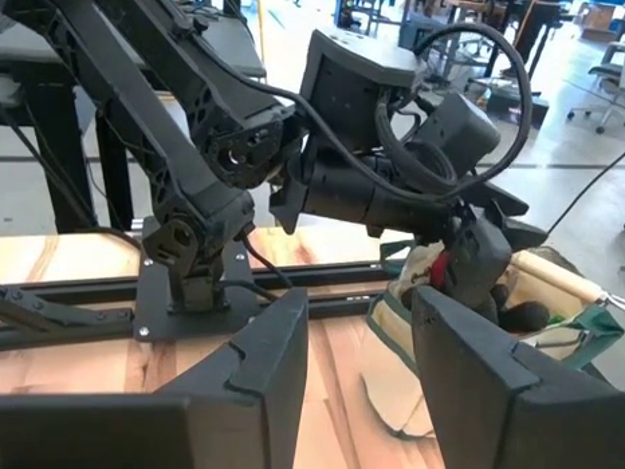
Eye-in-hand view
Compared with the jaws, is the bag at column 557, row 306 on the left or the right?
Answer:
Right, no doubt.
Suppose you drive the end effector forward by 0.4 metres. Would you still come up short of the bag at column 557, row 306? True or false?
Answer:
False
